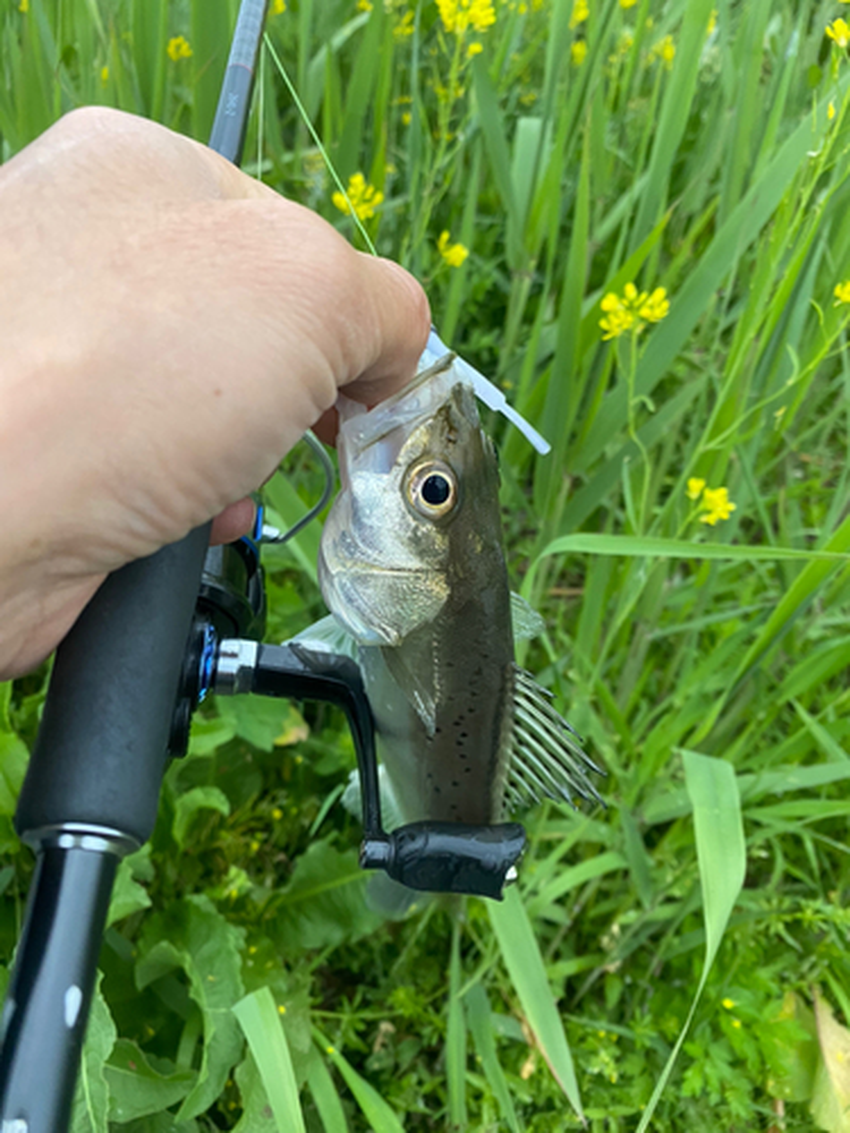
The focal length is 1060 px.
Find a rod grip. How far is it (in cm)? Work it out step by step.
Position in the image: (116, 699)
Edge pixels: (66, 823), (205, 524)
Span in pixels = sqrt((205 - 66)**2 + (823 - 524)**2) = 330 px
True span ~ 6.2 cm
Depth = focal length * true span / span in pixels = 1060 * 6.2 / 330 = 19.9 cm
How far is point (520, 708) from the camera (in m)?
0.288
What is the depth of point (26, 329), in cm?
20.6
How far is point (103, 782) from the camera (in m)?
0.188
